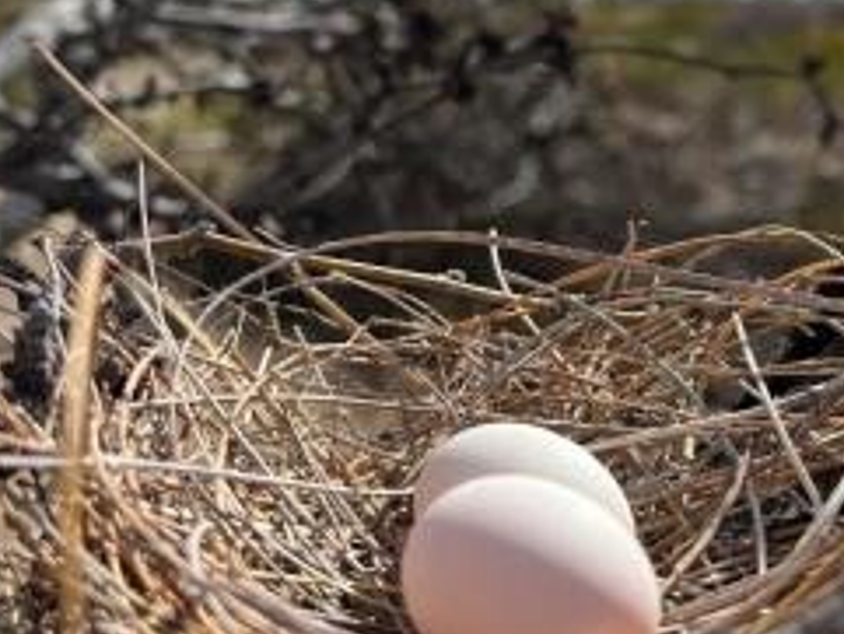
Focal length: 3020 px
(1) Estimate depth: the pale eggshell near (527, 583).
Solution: about 32.7 cm
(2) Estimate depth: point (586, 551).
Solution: about 32.8 cm
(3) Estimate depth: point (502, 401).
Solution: about 38.4 cm
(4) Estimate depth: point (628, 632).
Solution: about 32.4 cm
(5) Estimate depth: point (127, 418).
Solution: about 33.8 cm
